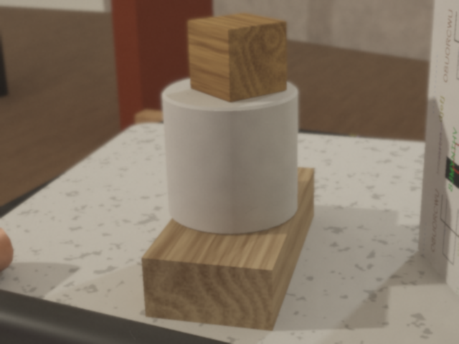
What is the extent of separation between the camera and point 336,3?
13.614 feet

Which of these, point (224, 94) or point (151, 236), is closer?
point (224, 94)

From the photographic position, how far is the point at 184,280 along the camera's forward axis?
0.334m

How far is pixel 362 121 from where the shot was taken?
115.58 inches

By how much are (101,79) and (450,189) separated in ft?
11.200

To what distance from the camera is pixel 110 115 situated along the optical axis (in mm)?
3100

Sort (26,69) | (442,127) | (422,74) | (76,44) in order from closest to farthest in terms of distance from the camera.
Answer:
(442,127), (422,74), (26,69), (76,44)

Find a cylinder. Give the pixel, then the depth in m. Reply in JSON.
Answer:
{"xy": [230, 160], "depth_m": 0.341}

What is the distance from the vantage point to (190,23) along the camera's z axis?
0.352 m

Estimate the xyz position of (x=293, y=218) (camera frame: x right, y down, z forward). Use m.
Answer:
(0.031, 0.022, 0.370)

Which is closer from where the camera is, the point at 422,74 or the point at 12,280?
the point at 12,280

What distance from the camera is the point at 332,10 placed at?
4182 mm

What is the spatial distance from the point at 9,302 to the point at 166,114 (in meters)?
0.107

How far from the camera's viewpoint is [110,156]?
1.800 feet

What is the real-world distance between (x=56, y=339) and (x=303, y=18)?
4173 mm

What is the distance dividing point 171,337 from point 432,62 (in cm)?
18.0

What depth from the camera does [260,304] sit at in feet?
1.081

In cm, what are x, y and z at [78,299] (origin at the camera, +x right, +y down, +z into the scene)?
(-7.0, 5.9, 36.2)
